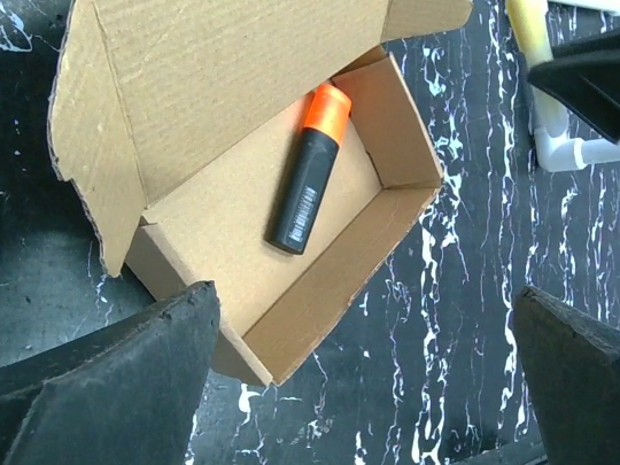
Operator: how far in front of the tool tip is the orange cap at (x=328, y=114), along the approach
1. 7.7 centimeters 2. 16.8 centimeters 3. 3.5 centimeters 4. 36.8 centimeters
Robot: 2. 16.8 centimeters
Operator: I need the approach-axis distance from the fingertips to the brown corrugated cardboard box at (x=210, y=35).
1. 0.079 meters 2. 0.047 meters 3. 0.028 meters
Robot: 1. 0.079 meters
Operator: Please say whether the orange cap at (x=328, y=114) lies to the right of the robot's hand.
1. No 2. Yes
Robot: 1. No
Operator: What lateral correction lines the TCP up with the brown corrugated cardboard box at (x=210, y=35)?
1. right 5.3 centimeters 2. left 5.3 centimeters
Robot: 2. left 5.3 centimeters
